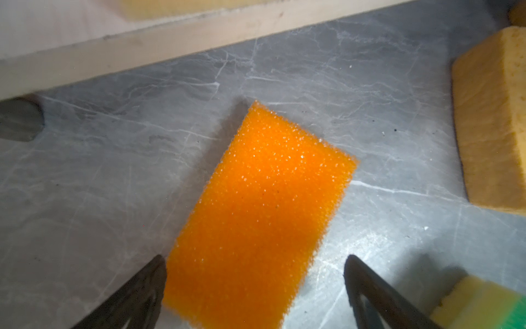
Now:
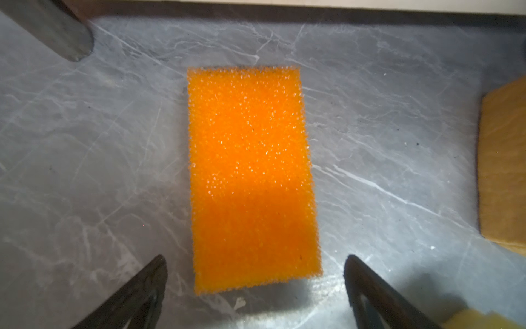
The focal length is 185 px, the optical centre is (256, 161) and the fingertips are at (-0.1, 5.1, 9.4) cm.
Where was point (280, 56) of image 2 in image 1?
[240, 76]
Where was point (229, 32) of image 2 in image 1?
[182, 64]
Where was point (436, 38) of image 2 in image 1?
[396, 12]
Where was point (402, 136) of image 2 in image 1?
[379, 127]
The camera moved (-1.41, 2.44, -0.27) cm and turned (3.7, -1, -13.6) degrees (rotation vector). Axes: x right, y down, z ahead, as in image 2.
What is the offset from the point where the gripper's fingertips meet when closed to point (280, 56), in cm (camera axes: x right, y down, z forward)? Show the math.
Match in image 1: (240, 76)
Lens distortion: small
Without the rotation = (240, 76) rotated by (-3.7, 1, 13.6) degrees = (262, 89)
Disparity in y = 89 - 56 = 33 px
Pixels from centre = 89 - 161 = -72 px
Depth = (focal length * move down - pixels from centre * move ahead) / disparity = (185 * 2.44 - (-72) * (-0.27)) / 33 = (451.4 - 19.44) / 33 = 431.96 / 33 = 13.1 cm
Right of the camera ~ 1.7 cm
Down from the camera ~ -6.9 cm
From the fingertips = (right, down, depth) - fingertips = (1.7, -6.9, 13.1) - (-0.1, 5.1, 9.4) = (1.8, -12.0, 3.7) cm
Would the fingertips close on that exact spot? no
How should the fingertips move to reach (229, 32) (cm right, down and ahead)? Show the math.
Match in image 1: (182, 64)
Lens distortion: small
Without the rotation = (182, 64) rotated by (-3.7, 1, 13.6) degrees = (211, 66)
Disparity in y = 66 - 32 = 34 px
Pixels from centre = 66 - 161 = -95 px
Depth = (focal length * move down - pixels from centre * move ahead) / disparity = (185 * 2.44 - (-95) * (-0.27)) / 34 = (451.4 - 25.65) / 34 = 425.75 / 34 = 12.5 cm
Right of the camera ~ -1.8 cm
Down from the camera ~ -8.2 cm
From the fingertips = (right, down, depth) - fingertips = (-1.8, -8.2, 12.5) - (-0.1, 5.1, 9.4) = (-1.7, -13.3, 3.1) cm
Would the fingertips close on that exact spot? no
